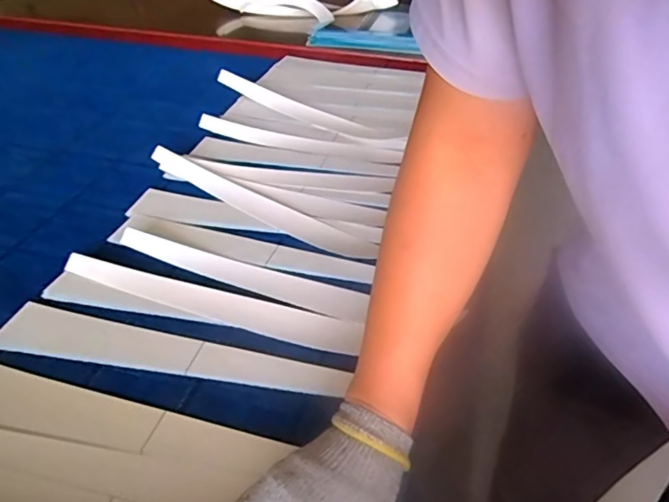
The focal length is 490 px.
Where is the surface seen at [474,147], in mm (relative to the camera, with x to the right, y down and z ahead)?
(95, -70, 328)

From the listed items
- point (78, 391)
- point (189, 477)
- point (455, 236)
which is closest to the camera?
point (455, 236)

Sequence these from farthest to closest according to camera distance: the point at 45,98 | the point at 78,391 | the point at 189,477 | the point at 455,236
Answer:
the point at 45,98 → the point at 78,391 → the point at 189,477 → the point at 455,236

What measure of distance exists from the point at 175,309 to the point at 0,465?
0.188m

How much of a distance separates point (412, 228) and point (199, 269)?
31.1 centimetres

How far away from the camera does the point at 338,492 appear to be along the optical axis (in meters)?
0.307

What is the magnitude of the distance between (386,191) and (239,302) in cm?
25.3

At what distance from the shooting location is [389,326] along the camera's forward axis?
1.135ft

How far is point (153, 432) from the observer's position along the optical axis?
42.8 cm

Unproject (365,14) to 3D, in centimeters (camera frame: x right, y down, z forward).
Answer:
(7.9, -58.9, 122.1)

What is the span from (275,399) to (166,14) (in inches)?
62.17

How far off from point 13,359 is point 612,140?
541mm

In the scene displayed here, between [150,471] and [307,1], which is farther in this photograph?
[307,1]

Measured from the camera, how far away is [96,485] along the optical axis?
399mm

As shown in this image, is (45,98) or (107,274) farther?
(45,98)

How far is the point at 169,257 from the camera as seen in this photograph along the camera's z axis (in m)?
0.584

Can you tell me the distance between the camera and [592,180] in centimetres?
22.7

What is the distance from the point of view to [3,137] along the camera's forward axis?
0.843 meters

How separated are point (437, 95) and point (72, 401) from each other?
40.6 centimetres

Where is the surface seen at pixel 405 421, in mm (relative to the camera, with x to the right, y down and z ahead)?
(50, 118, 340)

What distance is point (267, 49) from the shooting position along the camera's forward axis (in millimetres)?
1084

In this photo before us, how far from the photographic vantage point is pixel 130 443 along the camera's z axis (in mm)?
423

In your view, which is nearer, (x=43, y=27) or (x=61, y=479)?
(x=61, y=479)
